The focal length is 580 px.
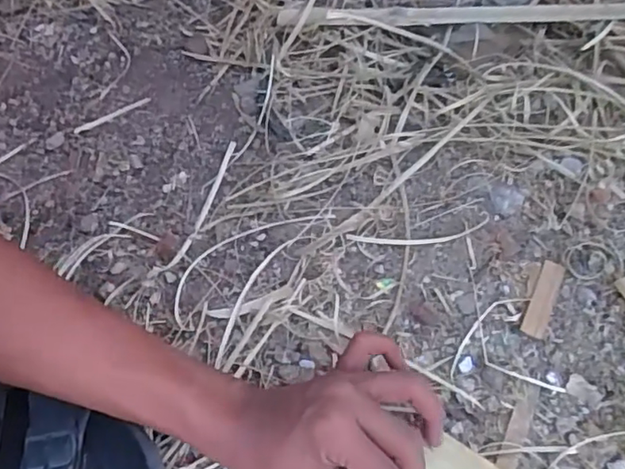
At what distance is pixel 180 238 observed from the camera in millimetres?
487

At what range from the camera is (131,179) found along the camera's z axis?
52.3 cm

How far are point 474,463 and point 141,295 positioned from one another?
0.275 m

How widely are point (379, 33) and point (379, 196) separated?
17.2 centimetres

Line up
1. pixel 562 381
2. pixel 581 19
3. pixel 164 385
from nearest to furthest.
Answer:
pixel 164 385 < pixel 562 381 < pixel 581 19

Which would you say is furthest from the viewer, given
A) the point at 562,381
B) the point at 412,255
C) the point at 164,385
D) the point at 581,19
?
the point at 581,19

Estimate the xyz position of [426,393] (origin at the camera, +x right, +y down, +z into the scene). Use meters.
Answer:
(0.070, 0.097, 0.354)

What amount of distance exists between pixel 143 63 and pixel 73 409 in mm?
371

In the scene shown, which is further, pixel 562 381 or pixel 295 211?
pixel 295 211

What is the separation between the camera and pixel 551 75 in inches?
20.42

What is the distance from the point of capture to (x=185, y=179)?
1.734 feet

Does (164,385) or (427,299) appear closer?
(164,385)

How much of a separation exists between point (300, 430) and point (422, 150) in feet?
0.907

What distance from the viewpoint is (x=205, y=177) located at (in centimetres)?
52.9

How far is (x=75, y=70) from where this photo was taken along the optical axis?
1.955ft

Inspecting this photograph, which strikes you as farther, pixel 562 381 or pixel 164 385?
pixel 562 381

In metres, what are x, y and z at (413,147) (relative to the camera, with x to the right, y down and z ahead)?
(0.089, -0.076, 0.508)

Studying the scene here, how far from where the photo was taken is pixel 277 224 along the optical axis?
1.608 ft

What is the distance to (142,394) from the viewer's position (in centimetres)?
34.3

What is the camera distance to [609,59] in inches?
21.18

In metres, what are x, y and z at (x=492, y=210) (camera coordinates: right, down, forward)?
(0.151, -0.020, 0.486)

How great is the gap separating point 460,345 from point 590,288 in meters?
0.117

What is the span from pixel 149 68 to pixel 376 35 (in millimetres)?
233
